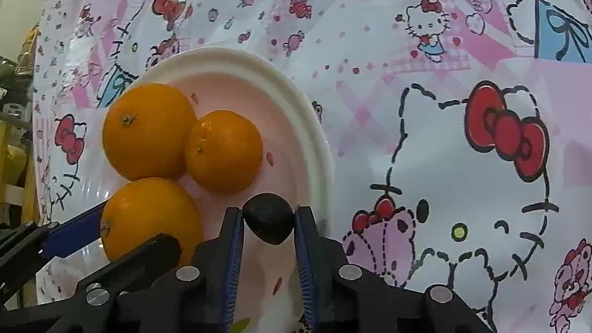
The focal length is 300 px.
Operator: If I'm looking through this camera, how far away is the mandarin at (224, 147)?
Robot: 15.0 centimetres
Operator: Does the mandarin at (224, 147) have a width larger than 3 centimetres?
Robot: Yep
